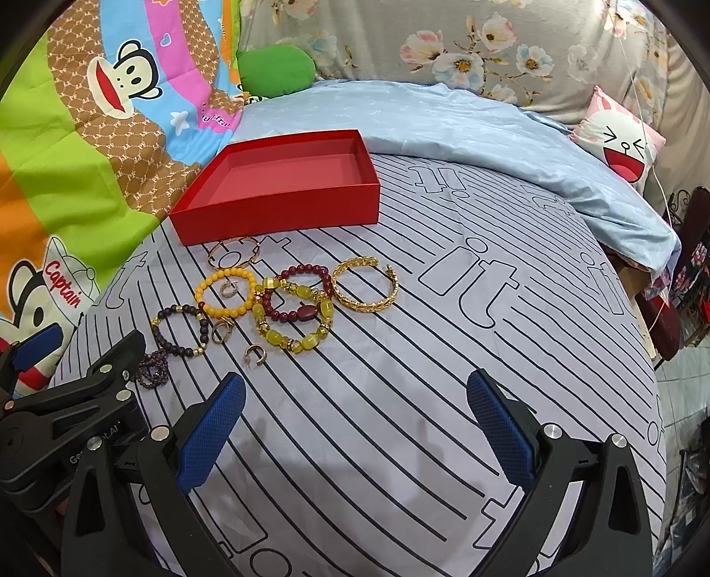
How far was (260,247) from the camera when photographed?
10.87 inches

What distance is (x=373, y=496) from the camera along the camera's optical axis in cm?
13.2

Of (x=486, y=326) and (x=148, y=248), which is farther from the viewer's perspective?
(x=148, y=248)

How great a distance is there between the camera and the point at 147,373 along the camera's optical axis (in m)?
0.18

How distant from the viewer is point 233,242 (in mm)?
288

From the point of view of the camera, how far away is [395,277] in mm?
242

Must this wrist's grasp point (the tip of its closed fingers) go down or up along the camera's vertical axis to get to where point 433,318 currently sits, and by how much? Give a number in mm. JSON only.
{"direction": "up", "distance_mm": 21}

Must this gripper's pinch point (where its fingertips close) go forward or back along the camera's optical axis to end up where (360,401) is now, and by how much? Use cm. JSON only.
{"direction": "forward", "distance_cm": 4.5}

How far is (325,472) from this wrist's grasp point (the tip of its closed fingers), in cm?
7.3

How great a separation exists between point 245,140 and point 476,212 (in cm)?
44.4

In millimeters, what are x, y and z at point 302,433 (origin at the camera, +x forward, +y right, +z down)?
(159, -34, 86)

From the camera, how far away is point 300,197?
26.5 centimetres

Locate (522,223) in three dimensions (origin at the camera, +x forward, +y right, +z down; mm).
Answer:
(311, 223, -102)

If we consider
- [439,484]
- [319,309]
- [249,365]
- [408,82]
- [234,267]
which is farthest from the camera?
[408,82]

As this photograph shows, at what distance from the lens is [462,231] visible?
29.4cm

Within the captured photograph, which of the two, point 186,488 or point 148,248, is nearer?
point 186,488

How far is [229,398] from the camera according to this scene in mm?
95

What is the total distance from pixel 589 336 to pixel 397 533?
24.1cm

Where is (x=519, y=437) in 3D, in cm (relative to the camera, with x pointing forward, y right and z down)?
(6.6, 5.0, 4.2)

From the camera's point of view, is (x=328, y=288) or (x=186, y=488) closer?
(x=186, y=488)

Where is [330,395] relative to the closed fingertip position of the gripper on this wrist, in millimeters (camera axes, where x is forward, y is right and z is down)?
(49, -19, 29)

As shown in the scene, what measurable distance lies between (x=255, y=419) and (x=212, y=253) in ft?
0.65

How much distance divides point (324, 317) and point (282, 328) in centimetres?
3.6

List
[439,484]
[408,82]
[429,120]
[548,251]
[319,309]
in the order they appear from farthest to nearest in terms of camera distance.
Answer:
[408,82], [429,120], [548,251], [319,309], [439,484]

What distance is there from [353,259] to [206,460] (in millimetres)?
212

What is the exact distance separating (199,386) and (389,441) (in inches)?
5.66

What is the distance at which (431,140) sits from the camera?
1.369ft
